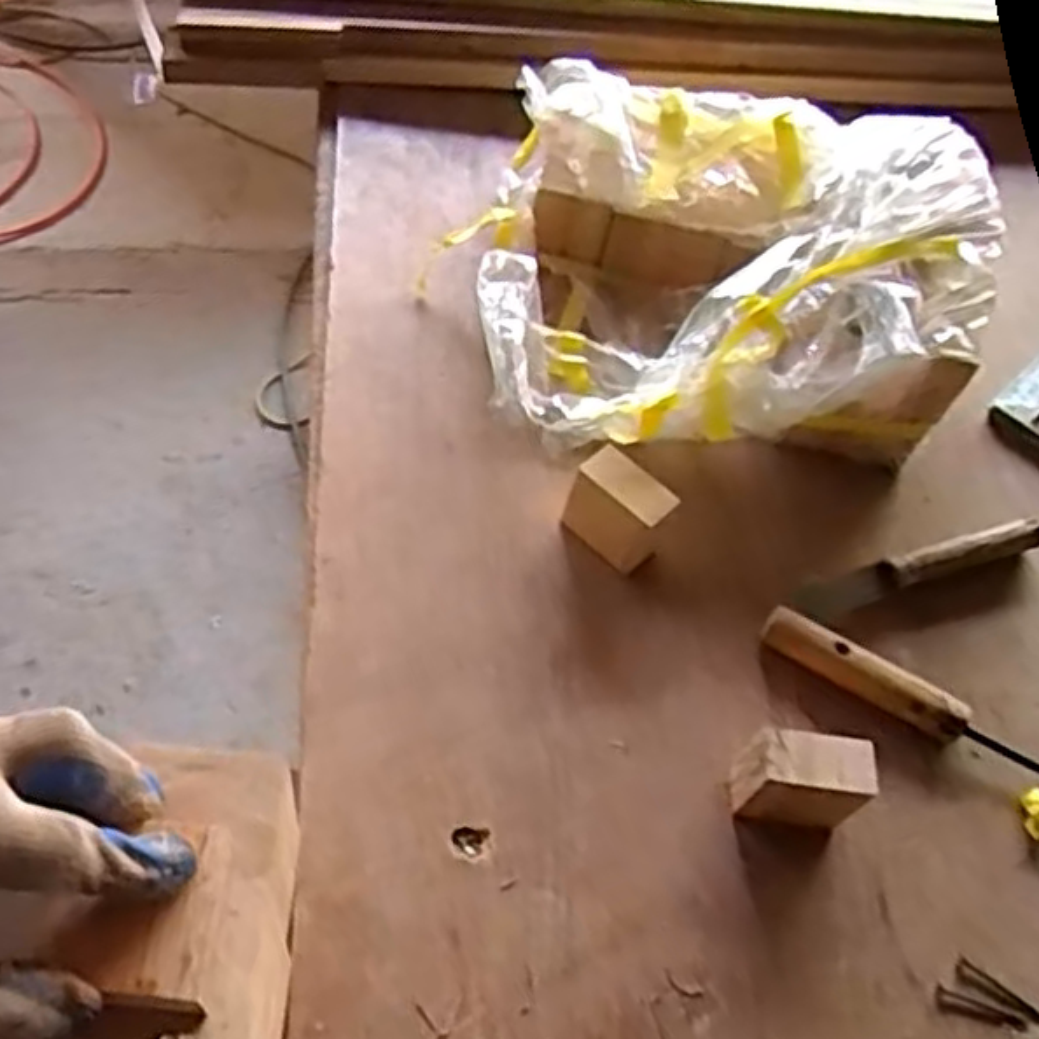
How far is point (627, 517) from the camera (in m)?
0.661
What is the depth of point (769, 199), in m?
0.693
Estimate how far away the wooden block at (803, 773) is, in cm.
59.0
